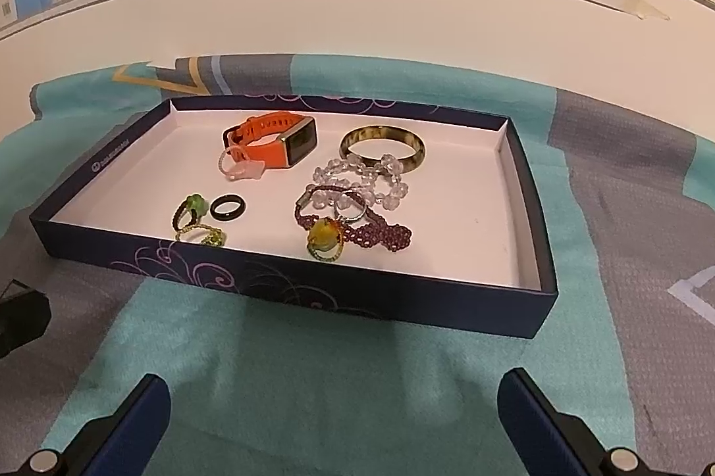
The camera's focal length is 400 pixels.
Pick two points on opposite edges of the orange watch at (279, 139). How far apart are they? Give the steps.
Real size ≈ 7.0 cm
Edge pixels: (223, 139), (317, 139)
Apparent size = 317 - 223 = 94 px
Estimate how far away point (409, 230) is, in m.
0.218
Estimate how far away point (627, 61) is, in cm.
26.7
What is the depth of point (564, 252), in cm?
21.1
